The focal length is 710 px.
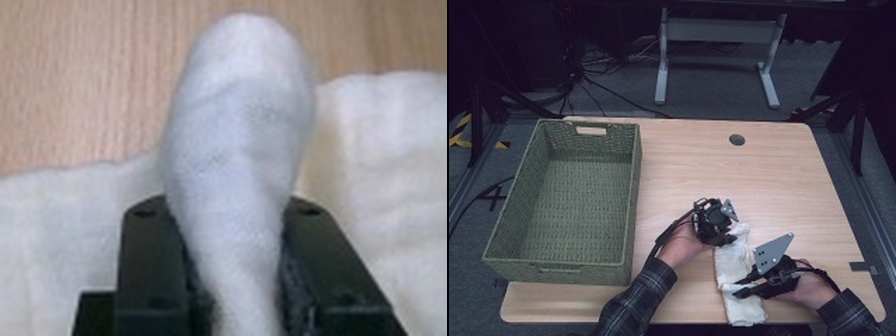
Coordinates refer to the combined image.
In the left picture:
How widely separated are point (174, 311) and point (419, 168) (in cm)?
7.1

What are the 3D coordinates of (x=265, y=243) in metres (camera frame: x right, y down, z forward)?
(0.005, 0.009, 0.087)

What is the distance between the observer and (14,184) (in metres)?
0.125

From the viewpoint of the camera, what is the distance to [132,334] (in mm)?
71

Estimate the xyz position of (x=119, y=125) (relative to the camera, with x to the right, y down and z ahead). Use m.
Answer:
(-0.021, -0.008, 0.141)

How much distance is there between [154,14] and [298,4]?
0.030 metres

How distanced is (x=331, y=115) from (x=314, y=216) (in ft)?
0.152

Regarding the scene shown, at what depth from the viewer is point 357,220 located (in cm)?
12.4

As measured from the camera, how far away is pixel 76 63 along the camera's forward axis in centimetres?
15.0

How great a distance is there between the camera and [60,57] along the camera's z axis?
0.151m

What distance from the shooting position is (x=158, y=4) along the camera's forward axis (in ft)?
0.508

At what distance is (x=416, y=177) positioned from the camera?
0.419 ft

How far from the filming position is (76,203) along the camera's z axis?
11.4cm

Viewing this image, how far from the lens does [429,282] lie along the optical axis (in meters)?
0.110

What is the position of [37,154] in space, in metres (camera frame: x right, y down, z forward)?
(-0.037, -0.003, 0.139)

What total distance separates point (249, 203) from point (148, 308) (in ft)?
0.075

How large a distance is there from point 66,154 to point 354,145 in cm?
5.5
